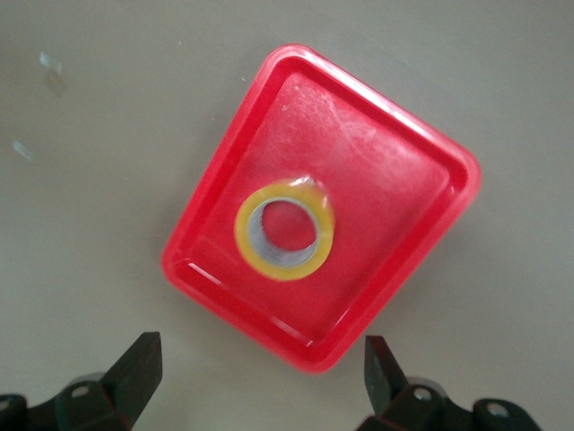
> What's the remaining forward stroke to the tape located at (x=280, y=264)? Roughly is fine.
About 0.24 meters.
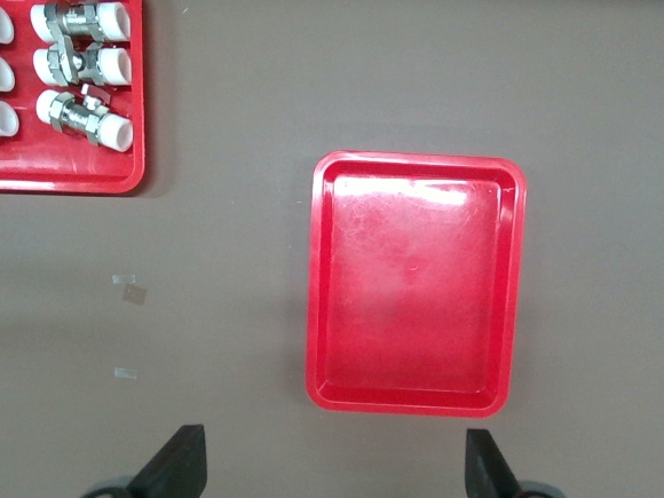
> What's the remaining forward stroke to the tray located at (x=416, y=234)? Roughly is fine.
About 0.42 meters.
